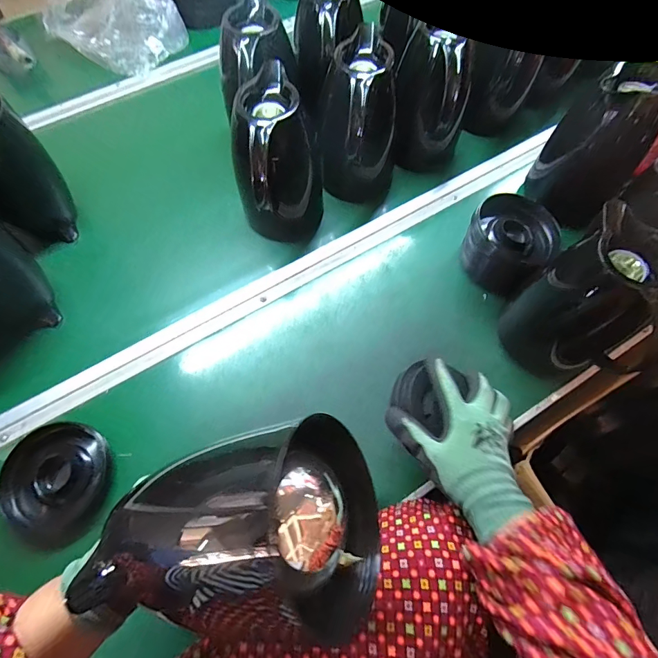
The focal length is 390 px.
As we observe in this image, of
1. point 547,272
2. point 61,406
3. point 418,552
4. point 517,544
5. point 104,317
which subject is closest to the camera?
point 517,544

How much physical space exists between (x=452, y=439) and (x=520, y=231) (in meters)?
0.34

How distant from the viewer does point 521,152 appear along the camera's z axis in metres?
0.67

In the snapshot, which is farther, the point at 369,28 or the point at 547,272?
the point at 369,28

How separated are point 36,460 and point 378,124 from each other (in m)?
0.65

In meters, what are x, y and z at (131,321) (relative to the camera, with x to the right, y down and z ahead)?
(-0.299, -0.011, 0.584)

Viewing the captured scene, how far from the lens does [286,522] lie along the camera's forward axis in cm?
25.3

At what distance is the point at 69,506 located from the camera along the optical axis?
0.47 m

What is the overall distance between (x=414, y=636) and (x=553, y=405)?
342mm

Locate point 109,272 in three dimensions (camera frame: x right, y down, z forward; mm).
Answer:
(-343, -87, 606)

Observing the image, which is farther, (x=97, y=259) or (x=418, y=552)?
(x=97, y=259)

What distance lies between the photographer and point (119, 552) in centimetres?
28.5

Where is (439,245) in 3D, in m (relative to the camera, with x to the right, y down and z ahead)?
(0.177, -0.133, 0.620)

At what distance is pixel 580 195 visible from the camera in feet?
1.92

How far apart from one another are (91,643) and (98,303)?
0.44 metres

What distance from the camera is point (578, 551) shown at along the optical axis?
0.33 m

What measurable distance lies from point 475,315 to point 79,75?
1.02m

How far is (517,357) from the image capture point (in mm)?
545

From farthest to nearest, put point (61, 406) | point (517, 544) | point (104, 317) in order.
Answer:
point (104, 317)
point (61, 406)
point (517, 544)

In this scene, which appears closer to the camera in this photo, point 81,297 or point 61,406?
point 61,406

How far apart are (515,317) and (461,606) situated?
35.0 cm

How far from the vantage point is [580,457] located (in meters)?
0.64

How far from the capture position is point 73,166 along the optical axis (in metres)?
0.62
